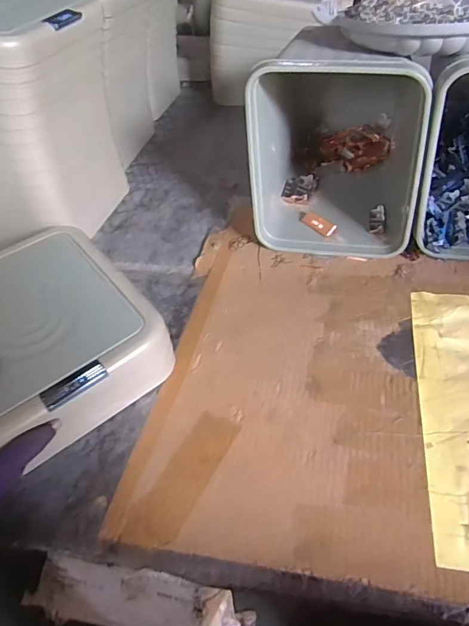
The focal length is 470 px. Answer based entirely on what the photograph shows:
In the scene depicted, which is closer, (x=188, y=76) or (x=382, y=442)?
(x=382, y=442)

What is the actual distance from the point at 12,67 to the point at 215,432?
1.486 ft

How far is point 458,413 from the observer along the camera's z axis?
0.471 metres

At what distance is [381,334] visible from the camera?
1.810 ft

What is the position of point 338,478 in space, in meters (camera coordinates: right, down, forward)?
(0.099, 0.149, 0.445)

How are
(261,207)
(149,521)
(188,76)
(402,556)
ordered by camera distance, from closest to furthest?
(402,556)
(149,521)
(261,207)
(188,76)

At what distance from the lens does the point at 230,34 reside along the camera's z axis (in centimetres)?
90.1

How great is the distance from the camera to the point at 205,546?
16.62 inches

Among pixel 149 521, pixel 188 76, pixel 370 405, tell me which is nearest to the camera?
pixel 149 521

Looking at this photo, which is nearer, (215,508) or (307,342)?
(215,508)

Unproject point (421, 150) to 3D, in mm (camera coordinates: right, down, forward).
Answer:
(222, -193, 523)

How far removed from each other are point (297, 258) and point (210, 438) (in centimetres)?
29.1

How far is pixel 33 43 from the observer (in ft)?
1.708

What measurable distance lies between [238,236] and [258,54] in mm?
463

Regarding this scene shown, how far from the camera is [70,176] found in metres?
0.674

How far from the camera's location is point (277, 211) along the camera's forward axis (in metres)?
0.708

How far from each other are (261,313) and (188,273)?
5.15 inches

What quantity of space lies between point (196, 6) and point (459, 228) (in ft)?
3.724

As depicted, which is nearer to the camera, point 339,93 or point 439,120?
point 439,120

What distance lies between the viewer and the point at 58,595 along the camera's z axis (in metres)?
1.046

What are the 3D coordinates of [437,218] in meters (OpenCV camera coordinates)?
(0.296, -0.138, 0.649)

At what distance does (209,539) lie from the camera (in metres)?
0.426

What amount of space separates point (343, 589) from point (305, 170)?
62.7 centimetres
